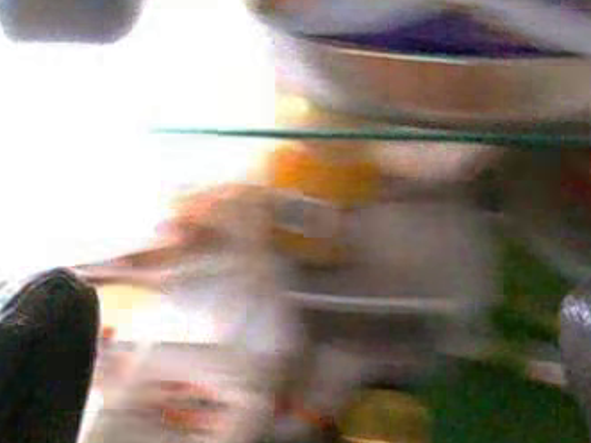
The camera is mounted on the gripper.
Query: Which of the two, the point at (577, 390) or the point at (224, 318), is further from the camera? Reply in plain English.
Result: From the camera's viewpoint, the farther of the point at (577, 390) and the point at (224, 318) is the point at (224, 318).
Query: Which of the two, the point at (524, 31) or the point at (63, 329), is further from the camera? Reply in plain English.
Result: From the camera's viewpoint, the farther of the point at (524, 31) and the point at (63, 329) is the point at (524, 31).
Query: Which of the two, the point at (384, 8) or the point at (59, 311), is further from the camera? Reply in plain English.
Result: From the camera's viewpoint, the farther of the point at (384, 8) and the point at (59, 311) is the point at (384, 8).
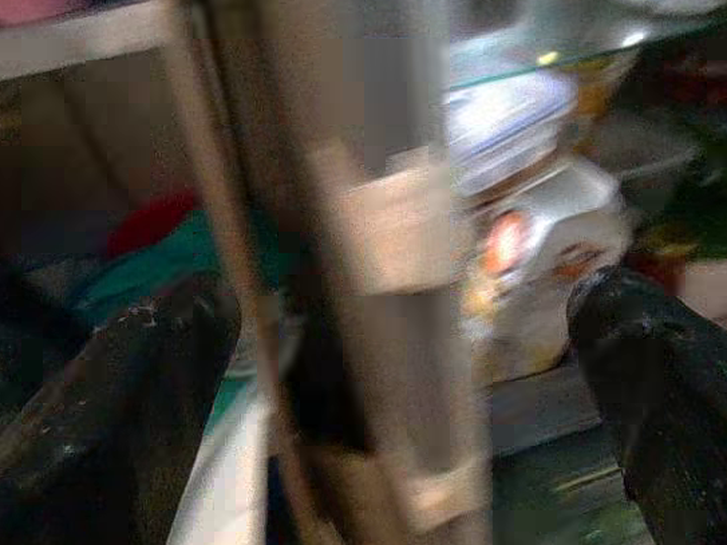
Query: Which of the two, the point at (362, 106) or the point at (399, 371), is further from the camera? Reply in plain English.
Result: From the camera's viewpoint, the farther of the point at (362, 106) and the point at (399, 371) is the point at (399, 371).
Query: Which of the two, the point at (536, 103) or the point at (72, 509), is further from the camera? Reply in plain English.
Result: From the camera's viewpoint, the farther of the point at (536, 103) and the point at (72, 509) is the point at (536, 103).
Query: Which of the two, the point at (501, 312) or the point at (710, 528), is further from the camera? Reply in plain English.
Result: From the camera's viewpoint, the farther of the point at (501, 312) and the point at (710, 528) is the point at (501, 312).
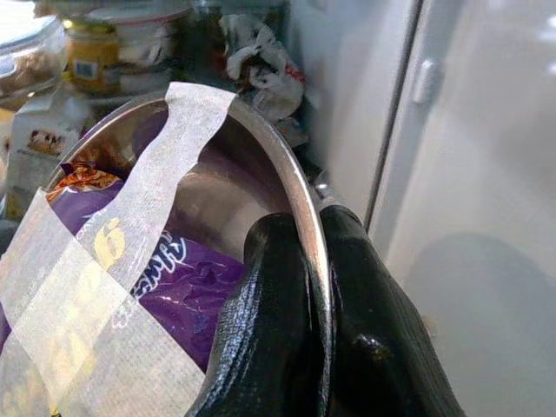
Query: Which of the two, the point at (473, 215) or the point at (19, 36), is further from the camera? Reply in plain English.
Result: From the camera's viewpoint, the farther of the point at (473, 215) and the point at (19, 36) is the point at (19, 36).
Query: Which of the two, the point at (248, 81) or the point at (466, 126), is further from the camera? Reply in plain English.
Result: From the camera's viewpoint, the farther of the point at (248, 81) and the point at (466, 126) is the point at (248, 81).
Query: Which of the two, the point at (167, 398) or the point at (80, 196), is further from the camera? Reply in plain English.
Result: From the camera's viewpoint, the farther of the point at (167, 398) and the point at (80, 196) is the point at (80, 196).
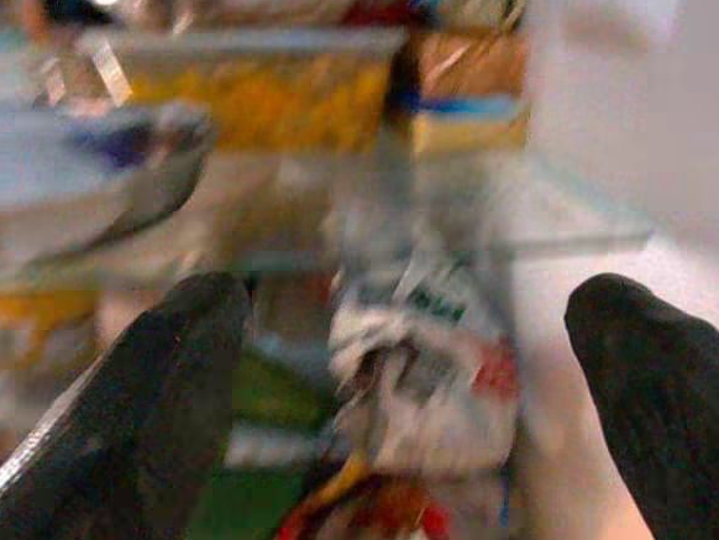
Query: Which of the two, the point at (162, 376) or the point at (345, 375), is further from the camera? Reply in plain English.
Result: From the camera's viewpoint, the farther of the point at (162, 376) and the point at (345, 375) is the point at (345, 375).
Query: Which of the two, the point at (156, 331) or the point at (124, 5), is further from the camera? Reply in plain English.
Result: From the camera's viewpoint, the farther of the point at (156, 331) and the point at (124, 5) is the point at (124, 5).
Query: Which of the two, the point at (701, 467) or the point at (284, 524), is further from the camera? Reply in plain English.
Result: From the camera's viewpoint, the farther of the point at (701, 467) and the point at (284, 524) is the point at (284, 524).
